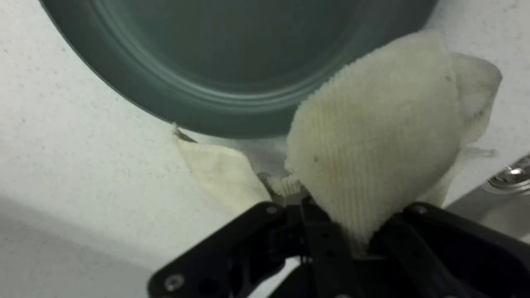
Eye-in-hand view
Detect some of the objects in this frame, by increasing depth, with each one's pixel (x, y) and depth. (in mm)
- dark green plate: [237, 68], 244 mm
- metal sink: [502, 204], 504 mm

